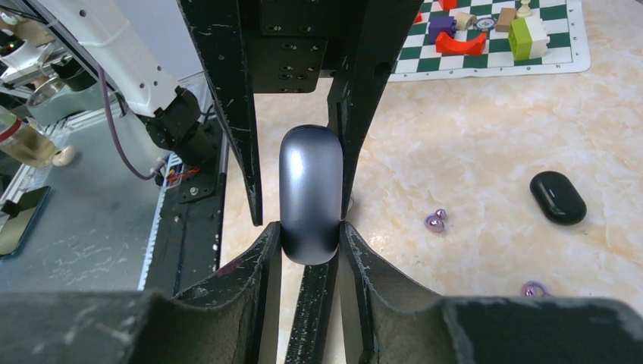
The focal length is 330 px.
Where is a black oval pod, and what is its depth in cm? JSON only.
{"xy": [556, 196], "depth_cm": 35.1}
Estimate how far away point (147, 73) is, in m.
0.443
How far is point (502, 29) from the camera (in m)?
0.553
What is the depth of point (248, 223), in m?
0.493
